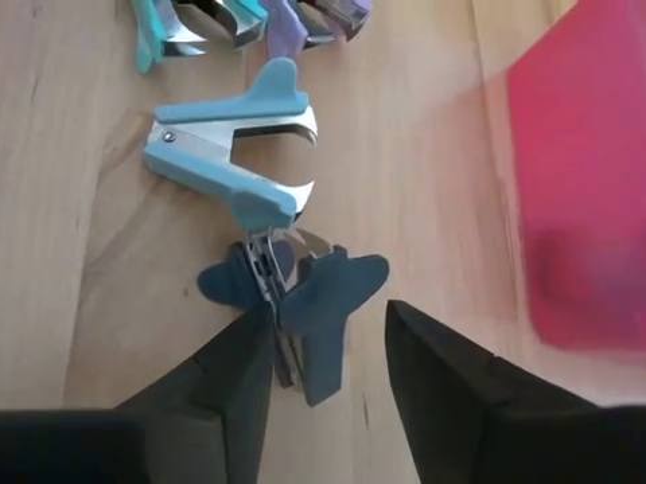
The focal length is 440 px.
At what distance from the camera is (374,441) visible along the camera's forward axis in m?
0.15

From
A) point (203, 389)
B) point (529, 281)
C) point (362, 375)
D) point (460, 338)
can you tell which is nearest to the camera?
point (203, 389)

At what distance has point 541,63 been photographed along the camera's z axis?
0.780 feet

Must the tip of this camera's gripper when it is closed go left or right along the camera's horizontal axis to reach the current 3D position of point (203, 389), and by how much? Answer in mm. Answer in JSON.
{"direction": "left", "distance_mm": 20}

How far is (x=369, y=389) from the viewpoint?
0.16 m

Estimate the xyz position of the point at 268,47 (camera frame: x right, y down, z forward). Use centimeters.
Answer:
(-2.2, -7.9, 17.6)

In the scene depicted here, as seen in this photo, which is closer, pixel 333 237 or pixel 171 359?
pixel 171 359

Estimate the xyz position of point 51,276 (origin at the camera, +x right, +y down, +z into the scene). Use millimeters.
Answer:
(-78, 10, 119)

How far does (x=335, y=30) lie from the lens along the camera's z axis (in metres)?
0.18

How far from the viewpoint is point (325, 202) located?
172 millimetres

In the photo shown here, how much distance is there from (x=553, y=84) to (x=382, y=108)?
3.68 inches

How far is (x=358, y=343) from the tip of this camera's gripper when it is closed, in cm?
5.7

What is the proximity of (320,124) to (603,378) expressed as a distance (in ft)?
0.62

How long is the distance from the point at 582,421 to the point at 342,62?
18.4cm

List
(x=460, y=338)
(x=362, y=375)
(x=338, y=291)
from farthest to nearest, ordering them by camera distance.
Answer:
1. (x=362, y=375)
2. (x=338, y=291)
3. (x=460, y=338)

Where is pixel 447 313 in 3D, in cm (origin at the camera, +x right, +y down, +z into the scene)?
(5.2, 3.0, 18.8)

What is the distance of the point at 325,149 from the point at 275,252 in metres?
0.07

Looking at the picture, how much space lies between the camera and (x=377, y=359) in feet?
0.54

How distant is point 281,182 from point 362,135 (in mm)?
49

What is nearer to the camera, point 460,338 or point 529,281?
point 460,338

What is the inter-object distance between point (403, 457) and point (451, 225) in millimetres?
101

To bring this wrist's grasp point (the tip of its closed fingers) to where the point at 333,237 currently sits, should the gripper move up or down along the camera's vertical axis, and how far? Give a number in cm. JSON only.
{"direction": "up", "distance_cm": 2.1}

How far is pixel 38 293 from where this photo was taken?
0.12 m

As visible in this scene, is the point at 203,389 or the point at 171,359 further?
the point at 171,359

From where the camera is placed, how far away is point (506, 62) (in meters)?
0.27

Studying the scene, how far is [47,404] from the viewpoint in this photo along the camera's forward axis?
0.362 feet

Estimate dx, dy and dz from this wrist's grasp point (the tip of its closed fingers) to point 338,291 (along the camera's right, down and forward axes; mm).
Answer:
(1, -6, 6)
